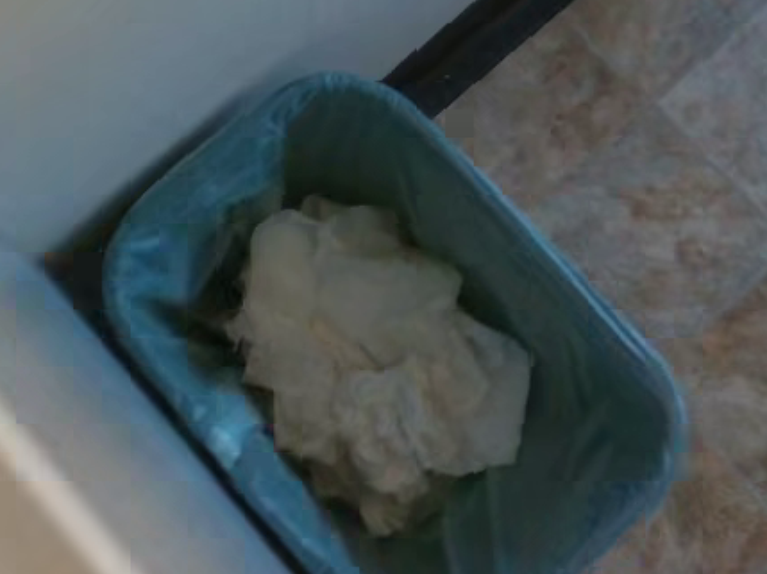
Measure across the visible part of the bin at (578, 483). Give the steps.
Physical span: about 26.4 cm
Edge pixels: (235, 491), (541, 235)
Span in pixels = sqrt((541 - 235)^2 + (491 - 235)^2) = 399 px
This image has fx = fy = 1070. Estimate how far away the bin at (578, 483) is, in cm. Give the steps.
Distance from the camera = focal length * physical span / span in pixels = 1070 * 26.4 / 399 = 70.8 cm
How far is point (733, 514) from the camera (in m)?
1.06
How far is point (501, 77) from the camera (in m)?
1.14
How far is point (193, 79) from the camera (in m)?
0.68
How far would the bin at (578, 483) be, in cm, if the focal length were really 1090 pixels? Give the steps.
Distance from the camera = focal length * physical span / span in pixels = 1090 * 26.4 / 399 = 72.1 cm
